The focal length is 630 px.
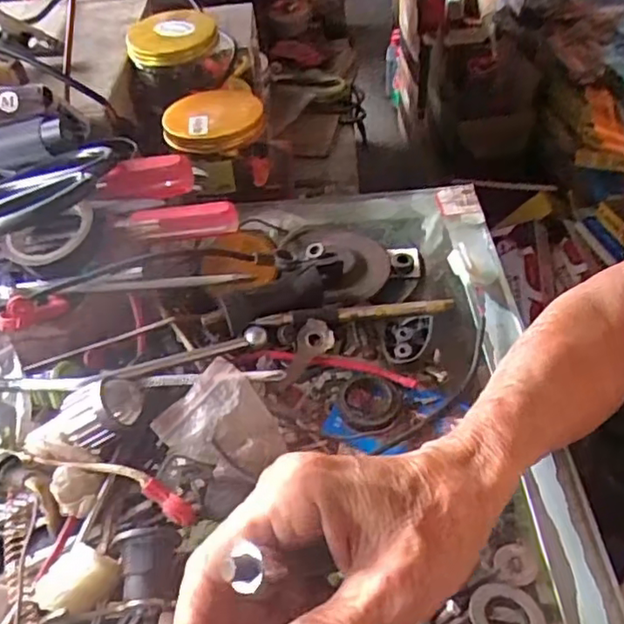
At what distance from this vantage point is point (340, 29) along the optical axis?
1130 millimetres

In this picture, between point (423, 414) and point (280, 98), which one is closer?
point (423, 414)

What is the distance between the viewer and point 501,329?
1.347ft

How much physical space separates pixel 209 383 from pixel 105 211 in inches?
5.91

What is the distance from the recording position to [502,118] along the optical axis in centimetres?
169.3

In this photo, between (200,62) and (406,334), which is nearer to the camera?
(406,334)

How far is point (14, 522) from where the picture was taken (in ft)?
1.023

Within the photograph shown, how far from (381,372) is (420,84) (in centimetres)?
216.3

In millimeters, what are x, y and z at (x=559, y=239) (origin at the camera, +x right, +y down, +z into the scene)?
(558, -164, 1411)

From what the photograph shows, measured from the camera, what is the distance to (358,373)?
14.91 inches

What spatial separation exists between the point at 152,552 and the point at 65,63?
1.538 ft

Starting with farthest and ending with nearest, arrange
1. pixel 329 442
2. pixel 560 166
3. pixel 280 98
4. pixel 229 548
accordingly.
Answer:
pixel 560 166 → pixel 280 98 → pixel 329 442 → pixel 229 548

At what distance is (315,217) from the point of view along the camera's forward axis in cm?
50.4

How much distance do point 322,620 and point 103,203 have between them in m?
0.308

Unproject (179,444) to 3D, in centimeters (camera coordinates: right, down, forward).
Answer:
(-6.7, 6.7, 31.6)

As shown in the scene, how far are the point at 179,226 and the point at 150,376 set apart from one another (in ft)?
0.315

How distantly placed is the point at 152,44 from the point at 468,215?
312 millimetres

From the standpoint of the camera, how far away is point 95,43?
59.6 centimetres

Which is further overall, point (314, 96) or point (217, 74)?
point (314, 96)

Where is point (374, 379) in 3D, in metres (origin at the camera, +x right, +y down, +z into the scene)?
(0.037, 0.040, 0.372)

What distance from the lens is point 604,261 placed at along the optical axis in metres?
1.353

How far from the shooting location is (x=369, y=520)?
0.693 feet

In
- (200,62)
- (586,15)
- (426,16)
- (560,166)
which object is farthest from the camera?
(426,16)
